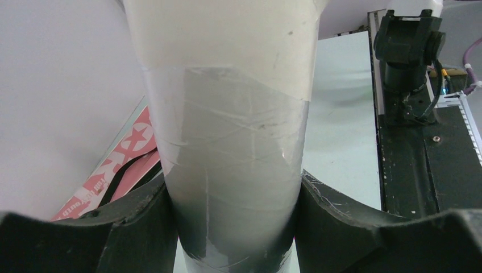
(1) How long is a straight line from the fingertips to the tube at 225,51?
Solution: 97 millimeters
